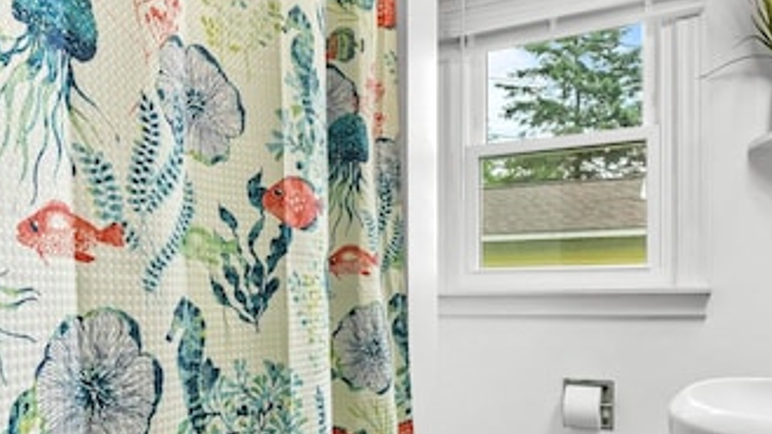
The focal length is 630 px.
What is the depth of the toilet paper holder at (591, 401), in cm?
182.9
